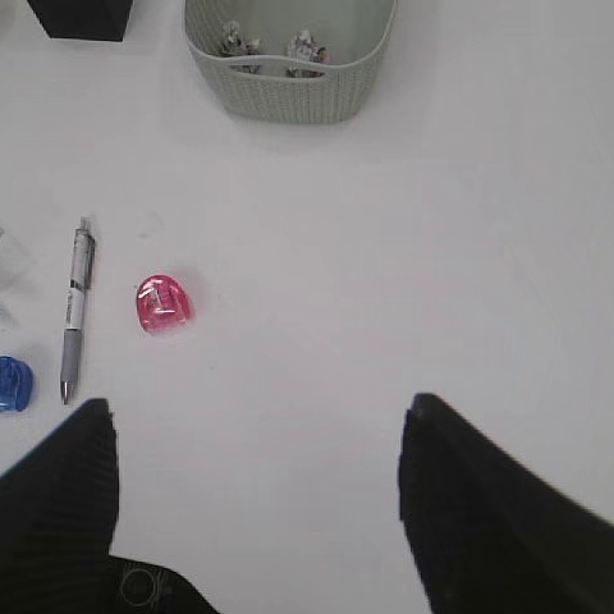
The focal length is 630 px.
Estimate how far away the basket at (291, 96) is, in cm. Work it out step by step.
True span ≈ 13.5 cm
Edges: (195, 62), (381, 62)
Apparent span = 381 − 195 = 186 px
Depth = focal length × true span / apparent span = 630 × 13.5 / 186 = 45.7 cm
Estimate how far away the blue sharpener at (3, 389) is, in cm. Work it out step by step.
True span ≈ 4.1 cm
Edges: (3, 356), (3, 412)
Apparent span = 412 − 356 = 56 px
Depth = focal length × true span / apparent span = 630 × 4.1 / 56 = 46.1 cm
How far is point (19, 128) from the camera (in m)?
0.55
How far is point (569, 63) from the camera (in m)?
0.51
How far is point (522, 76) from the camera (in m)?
0.52
